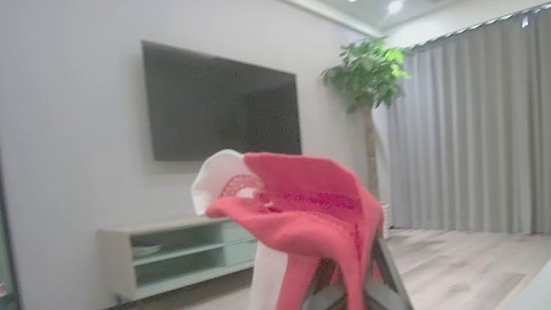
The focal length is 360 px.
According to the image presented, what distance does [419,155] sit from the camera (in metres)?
3.85

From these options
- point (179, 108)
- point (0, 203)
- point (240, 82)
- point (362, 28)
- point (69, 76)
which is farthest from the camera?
point (362, 28)

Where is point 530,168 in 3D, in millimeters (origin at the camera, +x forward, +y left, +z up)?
(2949, -2305, -87)

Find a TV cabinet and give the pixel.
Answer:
(182, 255)

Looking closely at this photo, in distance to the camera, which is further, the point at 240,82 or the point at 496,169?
the point at 496,169

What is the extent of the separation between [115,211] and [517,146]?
3239mm

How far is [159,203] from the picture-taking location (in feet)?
8.04

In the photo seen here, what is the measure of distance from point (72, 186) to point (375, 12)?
126.44 inches

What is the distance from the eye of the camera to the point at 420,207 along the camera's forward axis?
3.82 m

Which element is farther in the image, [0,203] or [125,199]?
[125,199]

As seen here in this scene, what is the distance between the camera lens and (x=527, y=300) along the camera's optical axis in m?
0.72

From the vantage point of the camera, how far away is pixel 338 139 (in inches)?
141.33

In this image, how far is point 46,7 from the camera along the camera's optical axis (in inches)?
88.01

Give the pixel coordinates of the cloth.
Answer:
(309, 202)

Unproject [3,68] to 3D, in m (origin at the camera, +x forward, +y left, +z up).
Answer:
(2.084, 1.296, 0.401)

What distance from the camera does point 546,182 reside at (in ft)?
9.39

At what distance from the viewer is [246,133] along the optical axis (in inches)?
111.45

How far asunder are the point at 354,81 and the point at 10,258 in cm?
278.2

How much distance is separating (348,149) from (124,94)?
80.94 inches
